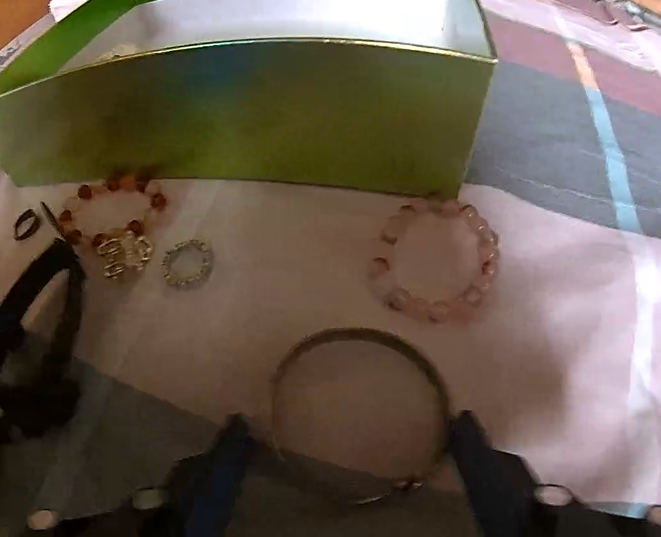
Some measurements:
**Question:** Do you think pixel (130,23) or pixel (193,352) is closer to the camera? Use a full sentence.
**Answer:** Between pixel (193,352) and pixel (130,23), the nearer to the camera turns out to be pixel (193,352).

**Question:** Please determine how far apart pixel (130,23) and pixel (92,474) are. Give it in centimetres. Use a full sentence.
**Answer:** The 3D distance between pixel (130,23) and pixel (92,474) comes to 34.4 centimetres.

**Question:** If I'm looking through this camera, how far away is pixel (94,184), in centimetres? Use a full sentence.
**Answer:** The distance between the camera and pixel (94,184) comes out to 18.7 centimetres.

**Question:** From the camera, how far is pixel (548,141), in centimetres? Use a full sentence.
**Answer:** The distance between the camera and pixel (548,141) comes out to 19.2 centimetres.

